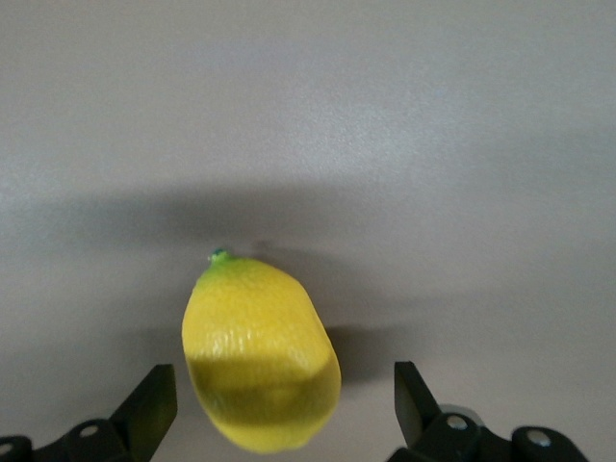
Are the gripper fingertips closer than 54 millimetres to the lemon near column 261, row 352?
Yes
